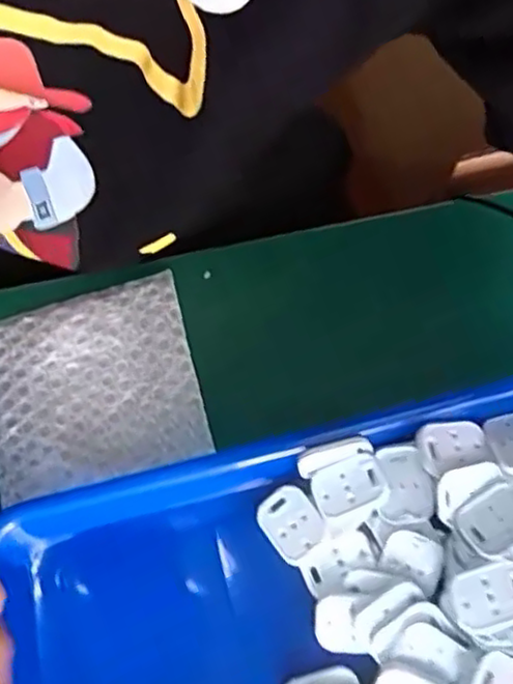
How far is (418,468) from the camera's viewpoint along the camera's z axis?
1.173 feet

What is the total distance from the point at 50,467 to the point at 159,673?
0.415ft

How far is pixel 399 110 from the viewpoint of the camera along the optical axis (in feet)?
1.618

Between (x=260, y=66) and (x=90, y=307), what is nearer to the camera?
(x=260, y=66)

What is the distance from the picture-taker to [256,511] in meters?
0.374

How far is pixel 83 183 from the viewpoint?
0.389 m

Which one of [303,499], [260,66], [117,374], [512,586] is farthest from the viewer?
[117,374]

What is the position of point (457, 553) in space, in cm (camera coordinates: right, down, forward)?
(10.4, 11.0, 35.0)

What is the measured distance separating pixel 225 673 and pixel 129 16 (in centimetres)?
31.9

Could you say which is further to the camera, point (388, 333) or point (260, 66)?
point (388, 333)

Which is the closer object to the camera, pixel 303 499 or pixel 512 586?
pixel 512 586

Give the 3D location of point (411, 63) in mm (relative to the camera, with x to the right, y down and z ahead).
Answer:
(108, -192, 474)

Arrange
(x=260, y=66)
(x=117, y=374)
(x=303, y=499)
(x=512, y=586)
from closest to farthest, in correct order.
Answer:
1. (x=260, y=66)
2. (x=512, y=586)
3. (x=303, y=499)
4. (x=117, y=374)

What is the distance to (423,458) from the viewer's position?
0.356 meters

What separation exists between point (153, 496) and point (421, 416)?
0.500 feet

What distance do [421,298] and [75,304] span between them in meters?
0.213

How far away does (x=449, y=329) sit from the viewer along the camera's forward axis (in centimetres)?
41.0

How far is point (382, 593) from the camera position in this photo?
13.56 inches

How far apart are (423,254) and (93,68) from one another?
0.695ft

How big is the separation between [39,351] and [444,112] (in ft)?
1.024

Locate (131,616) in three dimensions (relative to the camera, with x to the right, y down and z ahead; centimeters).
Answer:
(-6.7, 14.6, 36.4)

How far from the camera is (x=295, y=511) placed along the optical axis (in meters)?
0.367

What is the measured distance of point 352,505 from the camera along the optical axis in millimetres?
359
